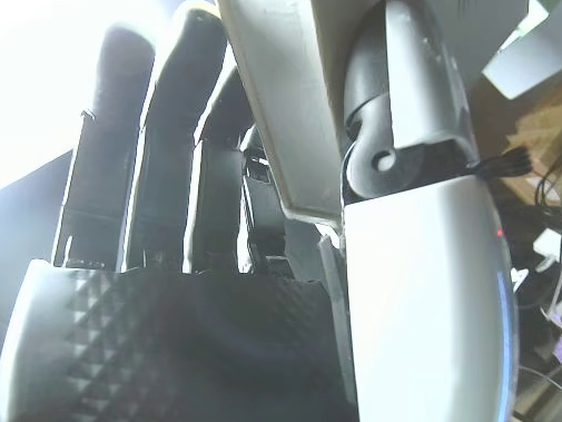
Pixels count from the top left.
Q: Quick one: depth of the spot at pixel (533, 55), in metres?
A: 0.602 metres
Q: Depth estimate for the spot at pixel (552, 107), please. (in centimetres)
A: 97.1 centimetres
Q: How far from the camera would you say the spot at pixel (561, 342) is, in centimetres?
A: 89.4 centimetres
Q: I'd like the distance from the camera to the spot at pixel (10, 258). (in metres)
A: 0.630 metres
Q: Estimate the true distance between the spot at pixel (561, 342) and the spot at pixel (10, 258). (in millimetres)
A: 1312 millimetres
